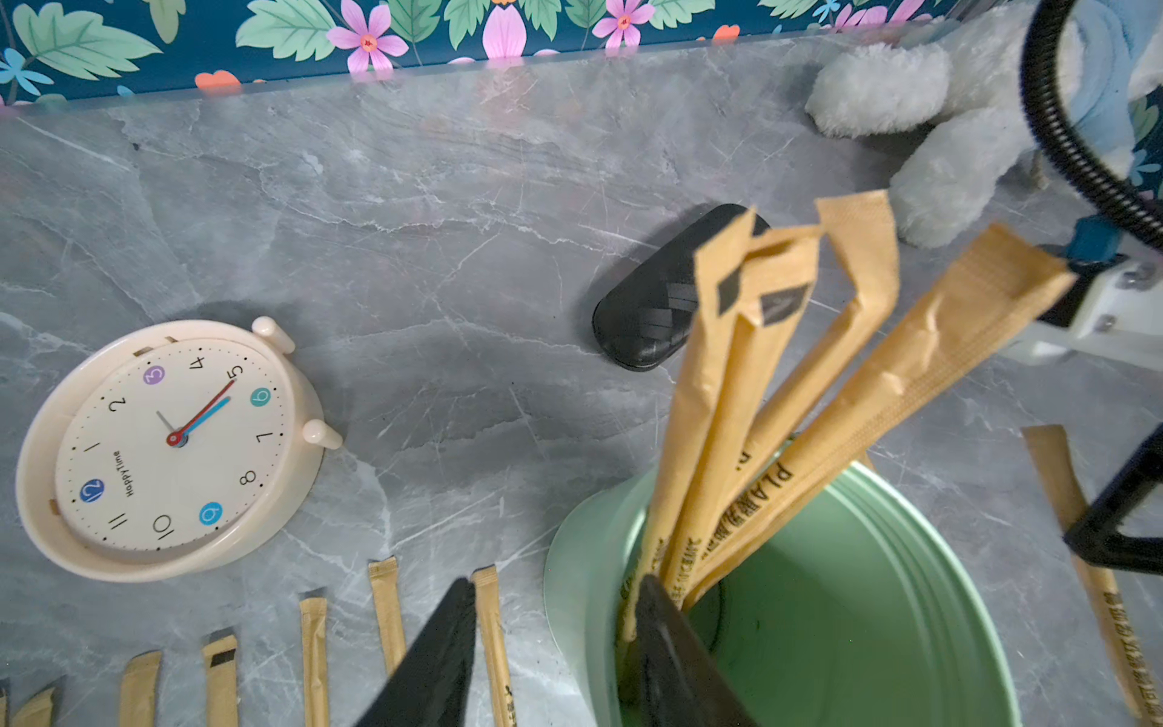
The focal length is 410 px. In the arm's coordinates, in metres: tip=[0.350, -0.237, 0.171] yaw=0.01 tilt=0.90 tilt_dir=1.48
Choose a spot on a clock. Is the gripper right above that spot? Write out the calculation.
Clock: at (179, 437)
Going straight down, the gripper lands at: (529, 575)
Offset right in the picture ~ -0.183 m
Offset up in the picture ~ 0.062 m
Picture right, in the arm's axes = (cos(yaw), sin(yaw)) = (cos(0.01), sin(0.01)) = (1.000, 0.010)
Picture up, in the arm's axes = (-sin(yaw), cos(yaw)) = (-0.010, 1.000)
Move = offset right * picture right + offset up * picture up = -0.183 * (1.000, 0.010) + 0.062 * (-0.010, 1.000) = (-0.184, 0.060) m
New position = tip + move = (0.350, -0.237) + (-0.184, 0.060) = (0.166, -0.177) m
Length of the move = sqrt((-0.184)**2 + 0.060**2) = 0.194 m
Lined up (within 0.02 m)? 0.194 >= 0.02, so no
